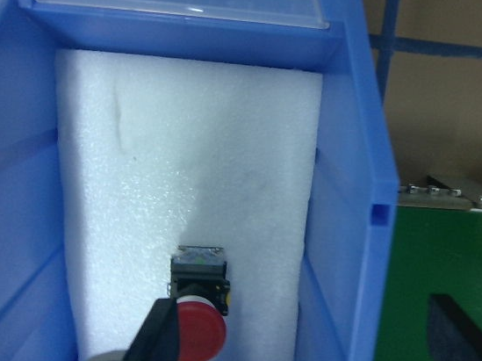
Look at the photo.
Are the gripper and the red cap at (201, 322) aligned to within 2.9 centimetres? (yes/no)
No
